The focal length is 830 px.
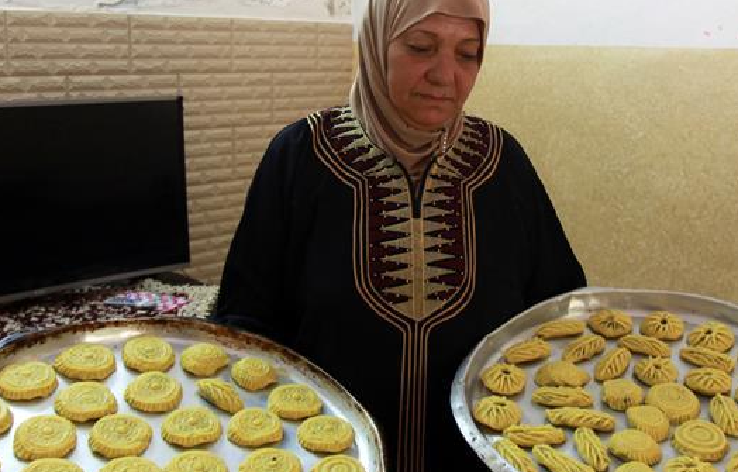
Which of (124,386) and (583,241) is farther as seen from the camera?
(583,241)

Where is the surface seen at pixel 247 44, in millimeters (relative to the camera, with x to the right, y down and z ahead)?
(-445, -699, 3105)

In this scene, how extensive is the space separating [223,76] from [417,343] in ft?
6.59

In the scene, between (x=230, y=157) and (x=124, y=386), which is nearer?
(x=124, y=386)

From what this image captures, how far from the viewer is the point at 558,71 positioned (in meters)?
2.87

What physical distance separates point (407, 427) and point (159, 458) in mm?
371

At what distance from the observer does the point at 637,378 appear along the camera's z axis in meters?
1.37

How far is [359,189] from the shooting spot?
134 centimetres

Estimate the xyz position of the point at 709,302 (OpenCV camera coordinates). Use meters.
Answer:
(0.63, 0.12, 1.51)

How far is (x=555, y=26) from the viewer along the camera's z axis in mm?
2865

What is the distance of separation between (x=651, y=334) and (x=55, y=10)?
203cm

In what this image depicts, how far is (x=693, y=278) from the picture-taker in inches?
101

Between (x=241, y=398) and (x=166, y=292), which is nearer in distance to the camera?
(x=241, y=398)

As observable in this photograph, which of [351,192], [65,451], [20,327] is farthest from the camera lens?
[20,327]

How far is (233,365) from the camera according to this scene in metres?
1.34

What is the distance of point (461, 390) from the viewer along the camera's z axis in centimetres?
118

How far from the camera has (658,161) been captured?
2.62 metres

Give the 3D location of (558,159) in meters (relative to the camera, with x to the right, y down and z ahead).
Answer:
(0.67, -0.26, 2.90)

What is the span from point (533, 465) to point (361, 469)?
0.23 meters

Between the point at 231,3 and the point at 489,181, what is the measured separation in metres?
1.94

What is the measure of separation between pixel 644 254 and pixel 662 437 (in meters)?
1.54

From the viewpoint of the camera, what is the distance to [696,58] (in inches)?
98.5

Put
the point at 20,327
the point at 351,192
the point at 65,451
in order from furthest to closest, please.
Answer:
the point at 20,327 → the point at 351,192 → the point at 65,451
